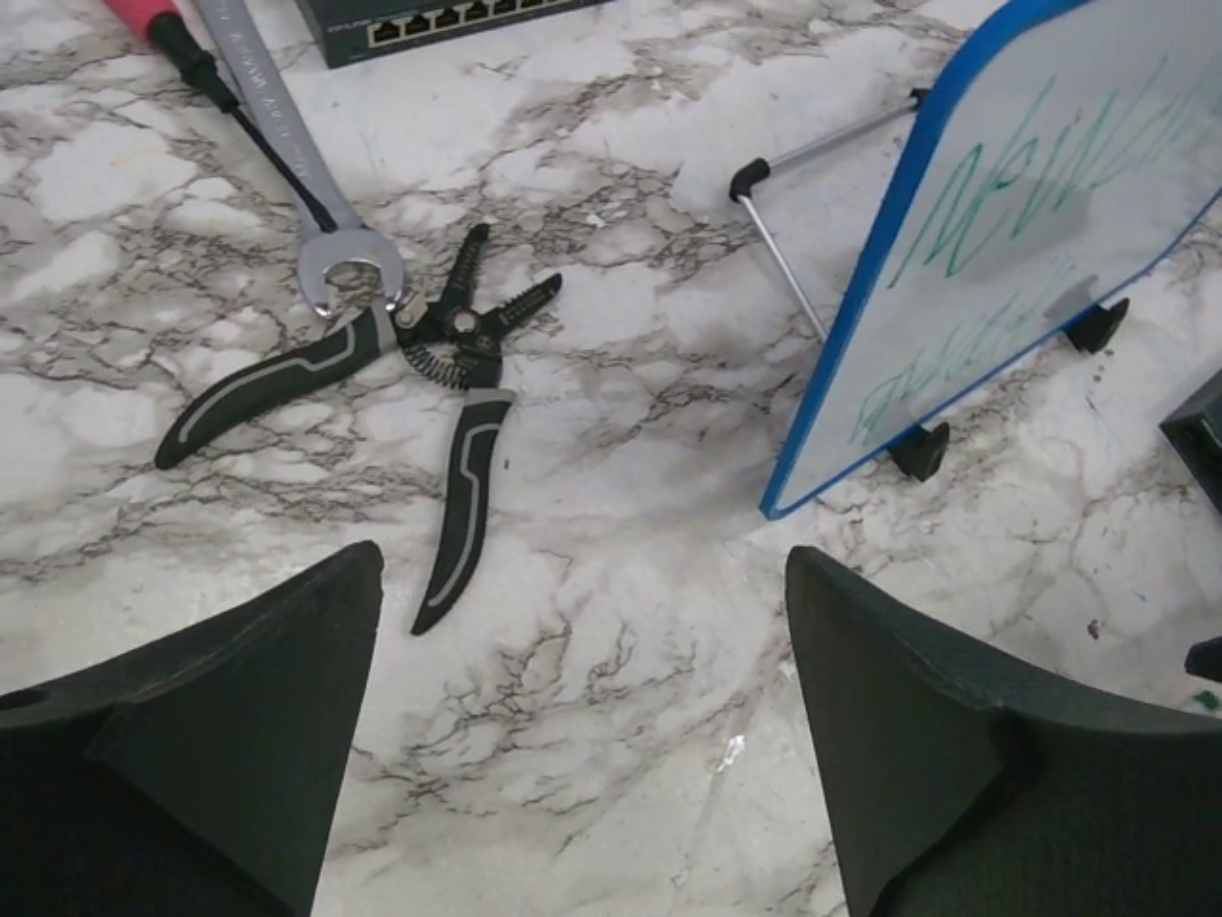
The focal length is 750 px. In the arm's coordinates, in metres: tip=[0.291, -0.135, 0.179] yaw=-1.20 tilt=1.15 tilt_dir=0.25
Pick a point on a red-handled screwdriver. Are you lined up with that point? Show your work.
Red-handled screwdriver: pixel (191, 58)
Spot straight below the gripper: (496, 616)
Gap right in the picture ≈ -0.136 m
Gap up in the picture ≈ 0.219 m
Picture right, in the arm's axes = (cos(yaw), sin(yaw)) = (cos(-1.20), sin(-1.20)) = (0.362, -0.932)
Picture up, in the arm's axes = (-sin(yaw), cos(yaw)) = (0.932, 0.362)
Move = gap right × picture right + gap up × picture up = -0.136 × (0.362, -0.932) + 0.219 × (0.932, 0.362) = (0.155, 0.206) m
Goal = tip + move = (0.291, -0.135) + (0.155, 0.206) = (0.446, 0.071) m
Length of the move = √(0.155² + 0.206²) = 0.258 m
Lined up (within 0.02 m)? 0.258 ≥ 0.02, so no
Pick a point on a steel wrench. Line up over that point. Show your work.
Steel wrench: pixel (306, 172)
Spot straight below the gripper: (496, 616)
Gap right in the picture ≈ -0.089 m
Gap up in the picture ≈ 0.179 m
Picture right, in the arm's axes = (cos(yaw), sin(yaw)) = (cos(-1.20), sin(-1.20)) = (0.362, -0.932)
Picture up, in the arm's axes = (-sin(yaw), cos(yaw)) = (0.932, 0.362)
Move = gap right × picture right + gap up × picture up = -0.089 × (0.362, -0.932) + 0.179 × (0.932, 0.362) = (0.135, 0.148) m
Goal = tip + move = (0.291, -0.135) + (0.135, 0.148) = (0.426, 0.013) m
Length of the move = √(0.135² + 0.148²) = 0.200 m
Already lined up (within 0.02 m)? 0.200 ≥ 0.02, so no
